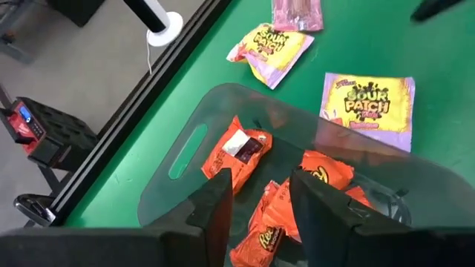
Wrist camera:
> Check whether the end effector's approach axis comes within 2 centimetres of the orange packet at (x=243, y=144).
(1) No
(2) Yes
1
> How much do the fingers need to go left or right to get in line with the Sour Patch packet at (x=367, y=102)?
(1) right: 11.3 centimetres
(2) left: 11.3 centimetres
1
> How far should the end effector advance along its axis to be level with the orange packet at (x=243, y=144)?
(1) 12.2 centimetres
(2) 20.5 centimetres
1
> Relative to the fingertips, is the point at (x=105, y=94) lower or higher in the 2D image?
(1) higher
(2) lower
1
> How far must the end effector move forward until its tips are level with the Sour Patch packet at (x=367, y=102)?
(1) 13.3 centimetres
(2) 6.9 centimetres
1
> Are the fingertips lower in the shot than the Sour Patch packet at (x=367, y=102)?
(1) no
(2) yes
2
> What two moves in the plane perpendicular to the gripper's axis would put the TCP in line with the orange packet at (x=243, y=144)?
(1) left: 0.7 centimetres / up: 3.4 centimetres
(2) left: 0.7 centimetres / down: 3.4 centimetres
2
